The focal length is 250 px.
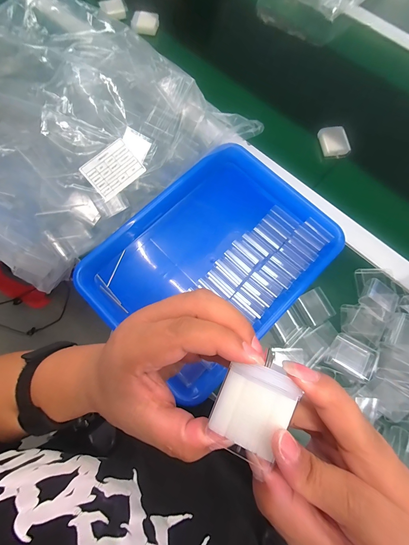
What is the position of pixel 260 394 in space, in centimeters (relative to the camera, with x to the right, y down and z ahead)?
(3.1, 6.8, 14.4)

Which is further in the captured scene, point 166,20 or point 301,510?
point 166,20

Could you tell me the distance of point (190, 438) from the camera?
0.15 metres

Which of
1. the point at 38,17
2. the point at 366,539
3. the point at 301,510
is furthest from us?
the point at 38,17

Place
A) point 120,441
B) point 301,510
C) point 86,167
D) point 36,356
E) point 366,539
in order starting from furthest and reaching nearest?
point 86,167 > point 120,441 > point 36,356 > point 301,510 > point 366,539

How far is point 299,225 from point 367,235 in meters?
0.13

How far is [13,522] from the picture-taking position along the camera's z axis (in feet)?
0.54

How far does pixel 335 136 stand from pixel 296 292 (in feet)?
0.94

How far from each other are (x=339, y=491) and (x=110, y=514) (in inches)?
6.71

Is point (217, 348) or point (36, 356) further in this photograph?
point (36, 356)

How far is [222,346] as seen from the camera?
141 mm

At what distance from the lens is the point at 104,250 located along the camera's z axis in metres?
0.36

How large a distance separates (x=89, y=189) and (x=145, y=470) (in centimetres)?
32.1

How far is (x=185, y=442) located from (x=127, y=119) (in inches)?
14.68

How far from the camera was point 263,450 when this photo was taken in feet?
0.46

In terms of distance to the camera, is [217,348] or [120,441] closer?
[217,348]

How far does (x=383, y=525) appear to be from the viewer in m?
0.12

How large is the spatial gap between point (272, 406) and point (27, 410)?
0.729ft

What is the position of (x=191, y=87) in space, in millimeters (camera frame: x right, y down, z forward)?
(-21, -291, 392)

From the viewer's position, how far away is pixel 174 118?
1.165ft

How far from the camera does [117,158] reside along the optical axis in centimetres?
32.2

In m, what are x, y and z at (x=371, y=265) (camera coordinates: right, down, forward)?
(0.246, -0.012, 0.379)

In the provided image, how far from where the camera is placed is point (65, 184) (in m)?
0.31
